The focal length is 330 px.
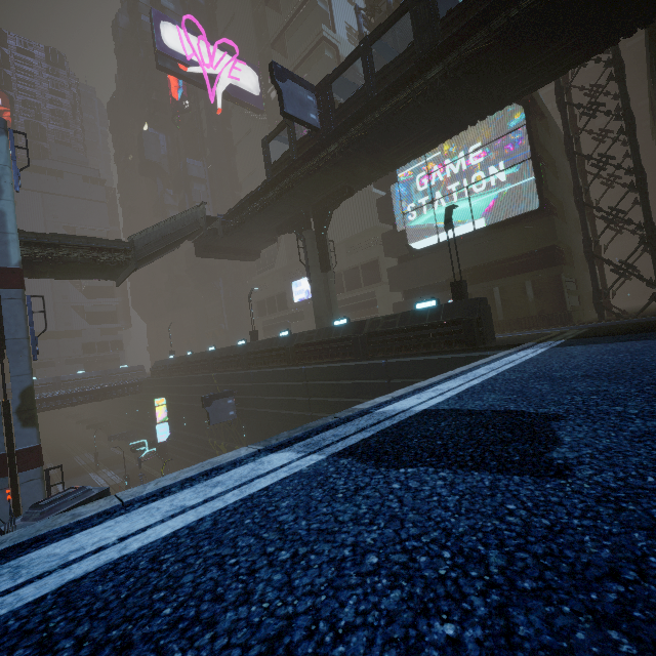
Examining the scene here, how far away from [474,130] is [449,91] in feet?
29.9

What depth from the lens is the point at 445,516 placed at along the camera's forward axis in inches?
70.1

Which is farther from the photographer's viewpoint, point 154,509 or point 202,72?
point 202,72

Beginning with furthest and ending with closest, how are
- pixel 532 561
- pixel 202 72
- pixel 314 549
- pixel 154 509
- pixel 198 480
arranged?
1. pixel 202 72
2. pixel 198 480
3. pixel 154 509
4. pixel 314 549
5. pixel 532 561

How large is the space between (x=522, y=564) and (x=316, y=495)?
127 centimetres

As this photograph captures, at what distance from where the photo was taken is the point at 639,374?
4.38 metres

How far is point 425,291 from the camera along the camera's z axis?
26.8 m

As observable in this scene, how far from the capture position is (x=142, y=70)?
67.1m

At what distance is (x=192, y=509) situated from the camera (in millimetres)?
2307

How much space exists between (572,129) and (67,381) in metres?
66.1

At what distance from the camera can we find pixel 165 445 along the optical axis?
126 feet

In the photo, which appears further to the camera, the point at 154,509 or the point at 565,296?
the point at 565,296

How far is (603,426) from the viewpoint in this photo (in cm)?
272

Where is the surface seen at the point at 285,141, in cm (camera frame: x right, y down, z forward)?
(-304, -1330, 2345)

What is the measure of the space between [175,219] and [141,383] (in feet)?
91.9

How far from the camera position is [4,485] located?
50.5ft

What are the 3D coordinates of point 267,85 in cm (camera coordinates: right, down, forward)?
(-831, -3305, 4472)

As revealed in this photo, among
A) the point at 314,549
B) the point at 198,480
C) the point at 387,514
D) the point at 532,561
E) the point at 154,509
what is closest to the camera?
the point at 532,561

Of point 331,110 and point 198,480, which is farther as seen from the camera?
point 331,110

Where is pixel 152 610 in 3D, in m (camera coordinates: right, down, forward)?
(-0.75, 1.21, 1.40)

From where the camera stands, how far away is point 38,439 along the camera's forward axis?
1647 cm

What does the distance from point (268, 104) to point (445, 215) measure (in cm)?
4068

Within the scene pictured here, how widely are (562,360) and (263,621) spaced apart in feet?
23.8
